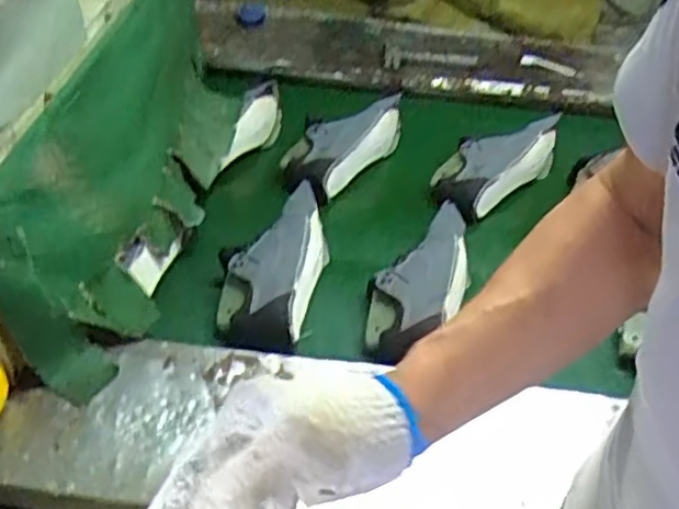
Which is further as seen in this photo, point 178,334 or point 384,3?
point 384,3

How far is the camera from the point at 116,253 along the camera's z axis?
3.214ft

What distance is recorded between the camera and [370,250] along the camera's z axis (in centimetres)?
119.4

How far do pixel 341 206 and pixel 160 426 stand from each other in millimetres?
535

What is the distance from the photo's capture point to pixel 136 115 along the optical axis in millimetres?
1104

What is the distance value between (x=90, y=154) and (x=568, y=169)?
844 mm

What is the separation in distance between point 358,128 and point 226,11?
49.7 cm

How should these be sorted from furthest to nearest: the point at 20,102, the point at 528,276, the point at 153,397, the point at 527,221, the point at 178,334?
the point at 527,221, the point at 178,334, the point at 153,397, the point at 20,102, the point at 528,276

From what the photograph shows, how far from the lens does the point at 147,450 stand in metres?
0.85

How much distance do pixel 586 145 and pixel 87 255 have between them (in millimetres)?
915

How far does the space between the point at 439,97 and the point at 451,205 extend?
14.49 inches

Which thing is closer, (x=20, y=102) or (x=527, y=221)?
(x=20, y=102)

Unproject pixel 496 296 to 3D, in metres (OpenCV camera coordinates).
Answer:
(0.100, 0.027, 0.465)

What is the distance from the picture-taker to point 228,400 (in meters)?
0.91

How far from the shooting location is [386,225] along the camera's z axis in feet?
4.10

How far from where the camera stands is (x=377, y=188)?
1313mm

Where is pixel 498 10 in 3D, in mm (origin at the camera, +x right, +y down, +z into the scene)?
(450, -691, 2057)

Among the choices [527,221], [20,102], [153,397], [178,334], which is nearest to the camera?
[20,102]

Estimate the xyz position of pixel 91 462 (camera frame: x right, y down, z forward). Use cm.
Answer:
(-28.4, 23.8, 83.3)

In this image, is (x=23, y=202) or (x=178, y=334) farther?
(x=178, y=334)

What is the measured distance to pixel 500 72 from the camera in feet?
4.84

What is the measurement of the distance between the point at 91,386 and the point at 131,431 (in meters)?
0.08

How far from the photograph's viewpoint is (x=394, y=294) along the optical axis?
1.03 m
